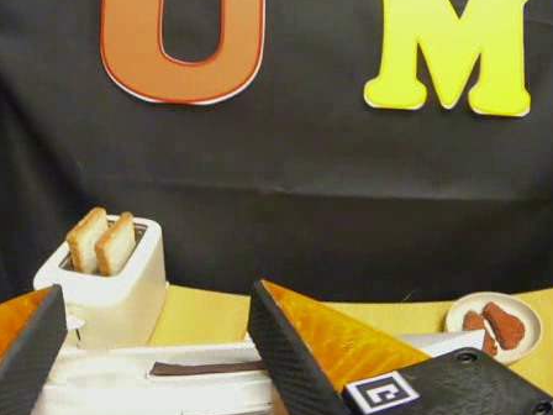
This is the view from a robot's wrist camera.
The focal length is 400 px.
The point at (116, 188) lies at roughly 25.4 inches from the camera.
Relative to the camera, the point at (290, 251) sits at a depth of 28.0 inches.
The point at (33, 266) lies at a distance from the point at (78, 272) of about 16.9 inches.
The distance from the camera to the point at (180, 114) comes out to 23.5 inches.
